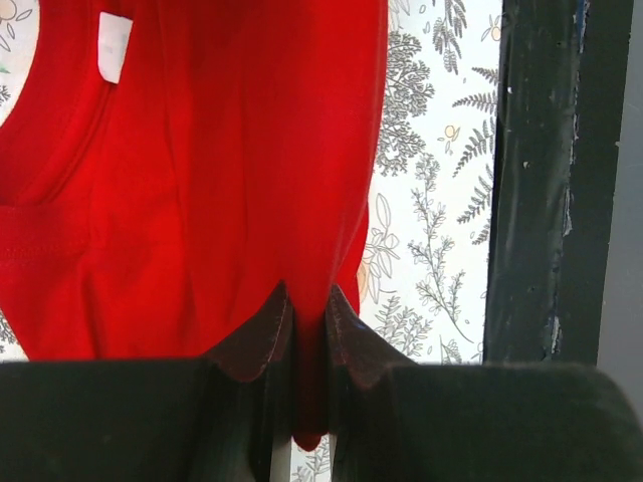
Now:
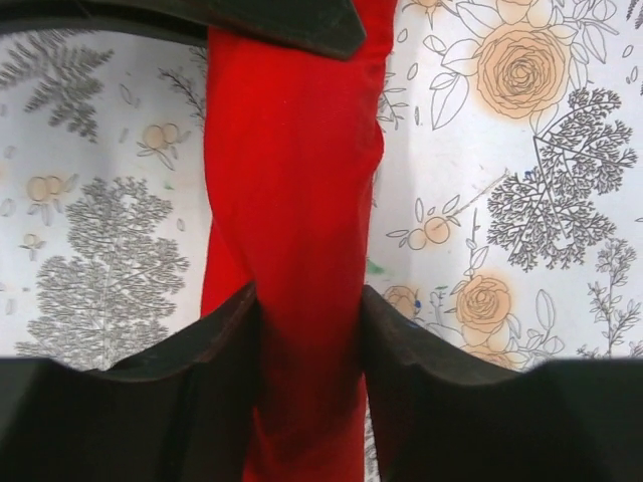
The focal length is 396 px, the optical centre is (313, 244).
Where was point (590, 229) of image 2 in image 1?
[409, 144]
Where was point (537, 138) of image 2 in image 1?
hidden
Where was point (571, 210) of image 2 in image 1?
[395, 128]
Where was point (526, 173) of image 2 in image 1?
hidden
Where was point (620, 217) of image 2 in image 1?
[427, 136]
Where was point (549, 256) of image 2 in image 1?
[382, 165]
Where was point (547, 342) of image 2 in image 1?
[386, 239]
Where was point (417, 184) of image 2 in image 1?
hidden
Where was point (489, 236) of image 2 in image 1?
hidden
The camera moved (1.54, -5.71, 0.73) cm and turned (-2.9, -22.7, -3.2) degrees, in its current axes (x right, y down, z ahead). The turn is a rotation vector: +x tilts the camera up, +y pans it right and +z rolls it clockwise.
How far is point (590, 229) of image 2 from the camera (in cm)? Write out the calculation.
Match in image 1: (409, 144)
Lens distortion: small
With the camera's turn undone = (409, 144) rotated by (2.9, 22.7, 3.2) degrees = (616, 110)
Parallax in y = 110 - 229 = -119 px
Pixels from centre = 110 - 244 = -134 px
Depth = (focal length × move down - pixels from centre × move ahead) / parallax = (396 × (-5.71) - (-134) × 0.73) / (-119) = (-2261.16 - (-97.82)) / (-119) = -2163.34 / (-119) = 18.2 cm
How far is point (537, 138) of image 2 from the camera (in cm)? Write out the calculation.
Match in image 1: hidden, so can't triangulate
Depth by eye ≈ 17.5 cm
